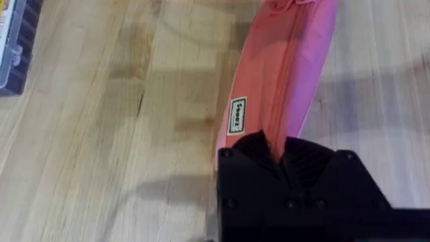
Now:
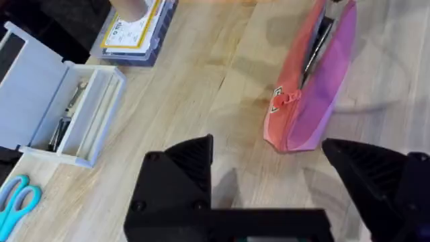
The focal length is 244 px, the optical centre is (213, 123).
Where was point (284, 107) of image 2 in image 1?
moved
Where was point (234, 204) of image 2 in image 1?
out of view
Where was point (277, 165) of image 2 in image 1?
hidden
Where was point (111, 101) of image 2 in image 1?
out of view
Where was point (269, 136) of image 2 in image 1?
hidden
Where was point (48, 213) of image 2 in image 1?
out of view
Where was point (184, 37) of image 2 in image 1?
[66, 40]
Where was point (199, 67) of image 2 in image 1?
[100, 84]
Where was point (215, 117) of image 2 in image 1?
[141, 159]
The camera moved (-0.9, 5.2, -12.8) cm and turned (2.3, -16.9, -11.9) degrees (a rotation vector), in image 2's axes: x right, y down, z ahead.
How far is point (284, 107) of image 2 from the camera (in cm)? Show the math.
Match in image 1: it moved, so can't triangulate
Estimated depth ≈ 29.7 cm
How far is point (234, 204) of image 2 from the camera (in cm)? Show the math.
Match in image 1: out of view, so can't triangulate
Estimated depth ≈ 34.7 cm
